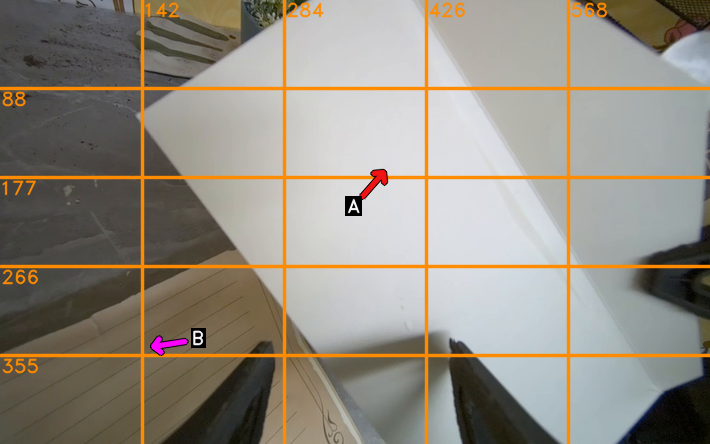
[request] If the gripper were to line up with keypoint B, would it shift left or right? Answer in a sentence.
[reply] With respect to the fingers, keypoint B is located on the left.
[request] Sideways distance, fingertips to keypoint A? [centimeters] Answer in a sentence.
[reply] The lateral move that lines the hand up with keypoint A is 1.0 centimeters right.
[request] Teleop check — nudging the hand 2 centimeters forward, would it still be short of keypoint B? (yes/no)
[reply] Yes
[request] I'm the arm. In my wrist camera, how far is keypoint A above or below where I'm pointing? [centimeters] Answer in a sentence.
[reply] Looking through the wrist camera, the vertical separation between the gripper's forward line and keypoint A is 6.0 centimeters up.
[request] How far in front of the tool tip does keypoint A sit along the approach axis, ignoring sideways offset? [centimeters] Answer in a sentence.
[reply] The forward distance from the fingertips along the gripper's pointing direction to keypoint A is 2.5 centimeters.
